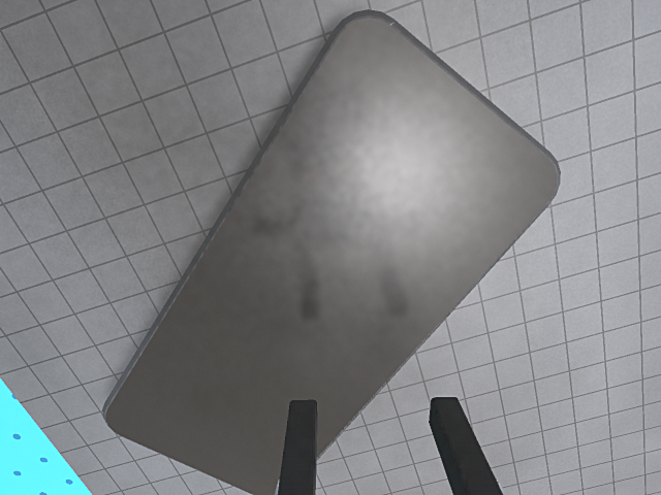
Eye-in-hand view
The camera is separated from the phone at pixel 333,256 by 10 centimetres.
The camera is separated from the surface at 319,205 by 10 centimetres.
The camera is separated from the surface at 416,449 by 14 centimetres.
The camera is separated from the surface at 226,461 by 13 centimetres.
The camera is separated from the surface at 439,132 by 9 centimetres.
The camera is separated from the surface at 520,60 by 9 centimetres.
